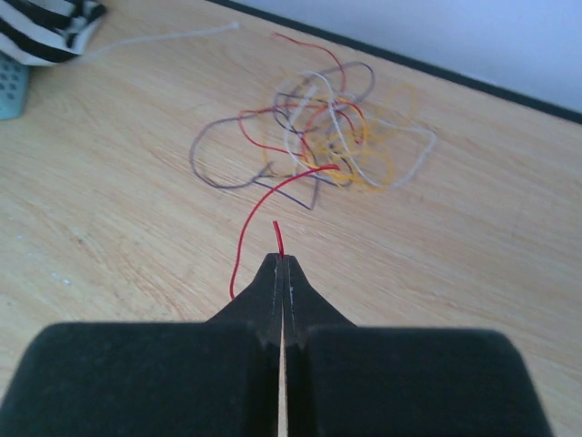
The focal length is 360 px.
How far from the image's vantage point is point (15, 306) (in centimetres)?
33.1

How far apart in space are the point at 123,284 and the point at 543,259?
38.7cm

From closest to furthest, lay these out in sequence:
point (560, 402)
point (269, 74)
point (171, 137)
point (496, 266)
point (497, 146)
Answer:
point (560, 402), point (496, 266), point (497, 146), point (171, 137), point (269, 74)

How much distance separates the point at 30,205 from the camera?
0.378 m

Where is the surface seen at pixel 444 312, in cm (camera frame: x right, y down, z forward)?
(13.0, 7.9, 30.5)

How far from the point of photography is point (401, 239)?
33.6cm

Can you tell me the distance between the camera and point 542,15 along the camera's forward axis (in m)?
0.353

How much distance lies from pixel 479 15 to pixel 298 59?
20.6 cm

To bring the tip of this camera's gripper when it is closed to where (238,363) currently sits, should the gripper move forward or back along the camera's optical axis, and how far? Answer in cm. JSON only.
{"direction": "back", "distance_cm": 11.1}

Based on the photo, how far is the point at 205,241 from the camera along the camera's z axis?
0.348 m

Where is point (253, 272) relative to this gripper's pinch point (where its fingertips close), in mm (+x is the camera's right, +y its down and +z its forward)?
(-31, 30, 183)

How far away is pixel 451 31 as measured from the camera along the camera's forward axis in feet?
1.353

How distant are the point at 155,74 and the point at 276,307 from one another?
17.68 inches

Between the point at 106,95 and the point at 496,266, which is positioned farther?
the point at 106,95

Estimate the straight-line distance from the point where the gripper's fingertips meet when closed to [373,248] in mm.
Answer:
202

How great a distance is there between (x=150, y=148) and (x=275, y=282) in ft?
1.134

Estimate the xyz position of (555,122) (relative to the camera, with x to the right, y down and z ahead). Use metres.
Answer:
(0.282, -0.106, 0.380)

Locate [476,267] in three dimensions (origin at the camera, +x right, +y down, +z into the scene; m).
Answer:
(0.165, 0.042, 0.321)

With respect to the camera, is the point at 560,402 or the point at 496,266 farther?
the point at 496,266

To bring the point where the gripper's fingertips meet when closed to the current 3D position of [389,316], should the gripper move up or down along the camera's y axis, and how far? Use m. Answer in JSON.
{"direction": "down", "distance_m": 0.064}

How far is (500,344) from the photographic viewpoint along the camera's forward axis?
3.3 centimetres

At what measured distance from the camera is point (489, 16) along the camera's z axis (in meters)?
0.379

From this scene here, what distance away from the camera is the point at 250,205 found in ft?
1.187

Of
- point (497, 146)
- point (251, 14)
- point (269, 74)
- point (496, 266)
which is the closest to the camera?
point (496, 266)

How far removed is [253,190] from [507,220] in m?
0.249

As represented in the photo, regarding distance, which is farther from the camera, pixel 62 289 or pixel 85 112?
pixel 85 112

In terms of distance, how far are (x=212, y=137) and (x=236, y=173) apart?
0.057 meters
